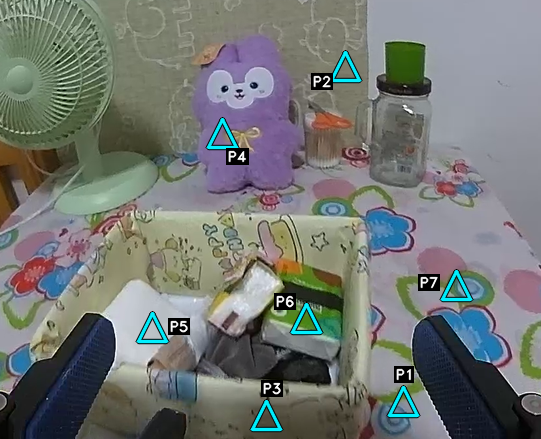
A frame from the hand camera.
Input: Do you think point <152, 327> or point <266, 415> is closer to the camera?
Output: Point <266, 415>.
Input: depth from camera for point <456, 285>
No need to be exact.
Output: 35 cm.
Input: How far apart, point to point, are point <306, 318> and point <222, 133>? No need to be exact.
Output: 32 cm.
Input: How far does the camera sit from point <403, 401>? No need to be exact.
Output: 26 cm.
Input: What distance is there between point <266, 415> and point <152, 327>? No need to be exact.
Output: 12 cm.
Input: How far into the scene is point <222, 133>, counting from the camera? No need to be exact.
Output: 51 cm.
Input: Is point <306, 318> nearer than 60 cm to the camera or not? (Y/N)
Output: Y.
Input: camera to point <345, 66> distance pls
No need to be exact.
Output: 57 cm.
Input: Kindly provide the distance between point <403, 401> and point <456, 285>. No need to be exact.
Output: 14 cm.
